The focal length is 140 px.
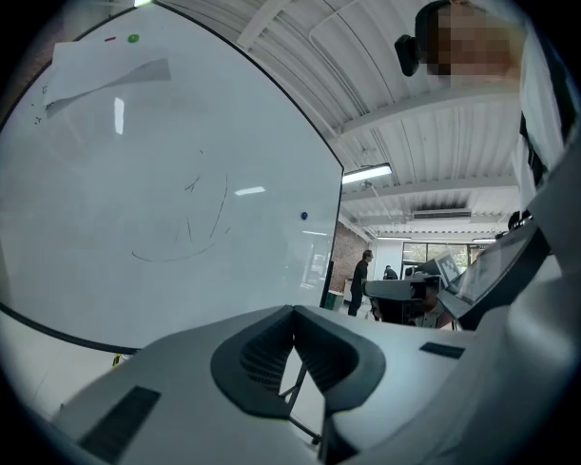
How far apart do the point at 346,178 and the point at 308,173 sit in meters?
1.946

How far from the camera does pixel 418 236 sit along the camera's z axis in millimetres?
3908

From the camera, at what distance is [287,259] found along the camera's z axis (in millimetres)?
514

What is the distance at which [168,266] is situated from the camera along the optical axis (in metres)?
0.245

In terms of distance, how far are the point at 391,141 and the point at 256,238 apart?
2.434 meters

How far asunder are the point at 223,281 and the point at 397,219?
468.1cm

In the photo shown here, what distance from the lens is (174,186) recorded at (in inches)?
9.73

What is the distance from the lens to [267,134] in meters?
0.417

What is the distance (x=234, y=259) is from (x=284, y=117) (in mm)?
543

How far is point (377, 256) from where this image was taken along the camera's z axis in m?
4.706

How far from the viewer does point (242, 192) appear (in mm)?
373

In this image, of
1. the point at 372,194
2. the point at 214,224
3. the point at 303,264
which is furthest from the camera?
the point at 372,194

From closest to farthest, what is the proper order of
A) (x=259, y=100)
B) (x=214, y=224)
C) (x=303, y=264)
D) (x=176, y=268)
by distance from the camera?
(x=176, y=268)
(x=214, y=224)
(x=259, y=100)
(x=303, y=264)

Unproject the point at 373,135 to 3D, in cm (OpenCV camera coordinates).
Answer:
(120.0, -141.4, 167.4)

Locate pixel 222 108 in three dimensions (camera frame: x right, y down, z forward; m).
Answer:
(-0.185, -0.338, 0.297)

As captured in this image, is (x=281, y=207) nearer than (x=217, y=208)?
No

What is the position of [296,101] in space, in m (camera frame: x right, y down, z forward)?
(0.069, -1.658, 1.430)

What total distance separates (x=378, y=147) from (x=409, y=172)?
88.3cm

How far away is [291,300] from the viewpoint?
539mm

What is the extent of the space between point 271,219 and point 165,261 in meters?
0.306

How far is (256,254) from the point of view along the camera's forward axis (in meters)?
0.414

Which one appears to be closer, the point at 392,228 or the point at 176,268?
the point at 176,268

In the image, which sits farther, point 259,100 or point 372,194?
point 372,194
